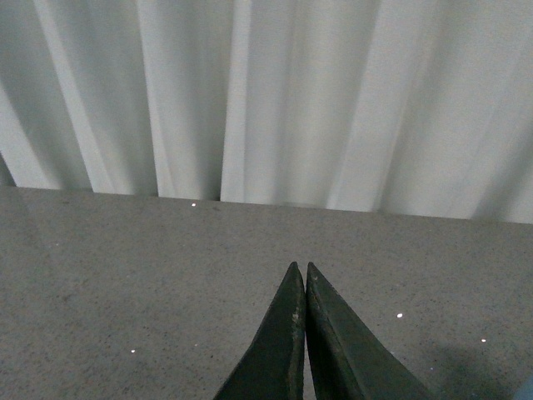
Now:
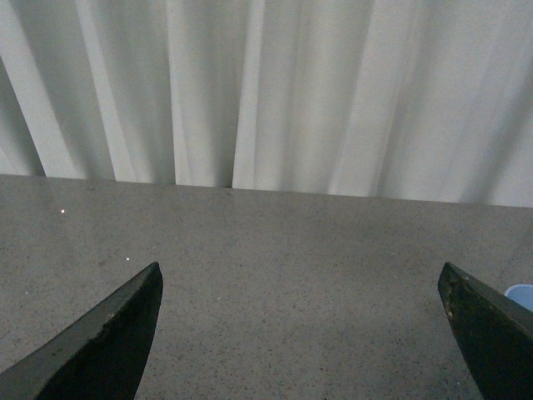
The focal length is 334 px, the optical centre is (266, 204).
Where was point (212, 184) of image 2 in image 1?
[199, 196]
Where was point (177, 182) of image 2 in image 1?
[160, 195]
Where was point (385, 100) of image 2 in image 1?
[392, 107]
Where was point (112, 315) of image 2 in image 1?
on the gripper
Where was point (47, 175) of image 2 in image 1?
[18, 185]
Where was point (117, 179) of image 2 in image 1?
[95, 190]
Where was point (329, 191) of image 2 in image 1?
[328, 205]
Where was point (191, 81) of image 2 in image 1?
[169, 84]
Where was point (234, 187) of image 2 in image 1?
[222, 200]
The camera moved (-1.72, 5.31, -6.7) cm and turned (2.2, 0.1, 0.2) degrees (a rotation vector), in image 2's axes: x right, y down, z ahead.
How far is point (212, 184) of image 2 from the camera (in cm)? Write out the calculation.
Same point in image 1: (199, 196)
Lens distortion: small
Corrected for the turn = (199, 196) rotated by (-2.2, -0.1, -0.2) degrees = (198, 209)
Parallax in y = 209 − 184 = 25 px
Pixels from centre = 209 − 204 = 5 px
Depth = (focal length × move down − pixels from centre × move ahead) ÷ parallax = (334 × 5.31 − 5 × (-6.7)) ÷ 25 = (1773.54 − (-33.5)) ÷ 25 = 1807.04 ÷ 25 = 72.3 cm
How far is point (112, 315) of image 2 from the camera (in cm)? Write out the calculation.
Same point in image 1: it moves with the camera, so can't triangulate
Depth by eye ≈ 7.4 cm
